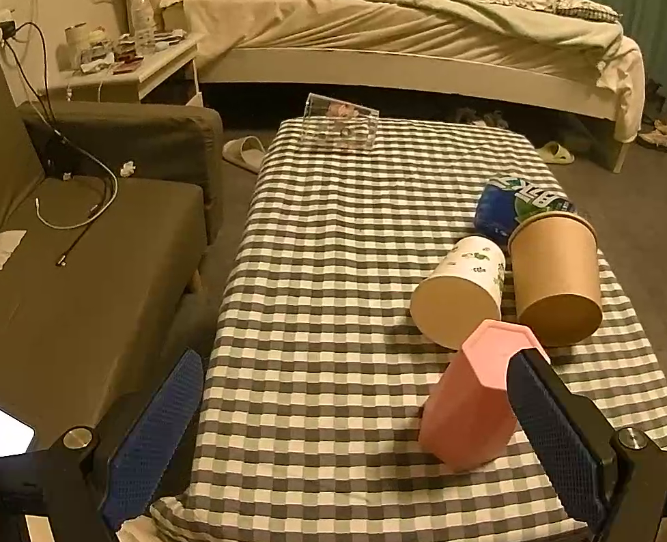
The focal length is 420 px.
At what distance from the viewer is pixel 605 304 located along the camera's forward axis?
0.360 meters

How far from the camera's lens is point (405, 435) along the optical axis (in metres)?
0.277

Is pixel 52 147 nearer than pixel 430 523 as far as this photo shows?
No

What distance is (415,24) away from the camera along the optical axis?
127.8 centimetres

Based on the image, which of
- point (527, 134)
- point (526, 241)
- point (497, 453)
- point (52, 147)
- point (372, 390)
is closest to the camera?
point (497, 453)

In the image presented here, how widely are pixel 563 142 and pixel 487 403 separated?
6.067ft

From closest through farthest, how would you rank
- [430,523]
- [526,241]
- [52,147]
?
[430,523] → [526,241] → [52,147]

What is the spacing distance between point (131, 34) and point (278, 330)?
1.399 meters

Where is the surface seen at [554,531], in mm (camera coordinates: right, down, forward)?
(145, 181, 216)

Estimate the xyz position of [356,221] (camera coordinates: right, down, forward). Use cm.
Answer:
(2.4, -5.2, 44.4)

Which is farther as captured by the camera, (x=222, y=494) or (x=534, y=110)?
(x=534, y=110)

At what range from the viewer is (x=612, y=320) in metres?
0.346

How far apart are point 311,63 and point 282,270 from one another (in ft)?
4.101

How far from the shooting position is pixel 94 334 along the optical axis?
0.573 m

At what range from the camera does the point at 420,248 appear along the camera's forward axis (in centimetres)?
41.6

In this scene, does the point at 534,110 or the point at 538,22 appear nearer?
the point at 538,22

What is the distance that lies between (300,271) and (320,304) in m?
0.044

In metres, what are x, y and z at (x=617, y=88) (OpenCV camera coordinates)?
(1.134, -0.711, 1.280)

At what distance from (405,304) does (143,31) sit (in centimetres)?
118.3

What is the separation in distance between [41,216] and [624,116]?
78.59 inches

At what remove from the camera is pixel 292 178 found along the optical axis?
49.8 centimetres

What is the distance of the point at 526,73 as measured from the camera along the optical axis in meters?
1.323

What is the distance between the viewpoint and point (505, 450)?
10.41 inches
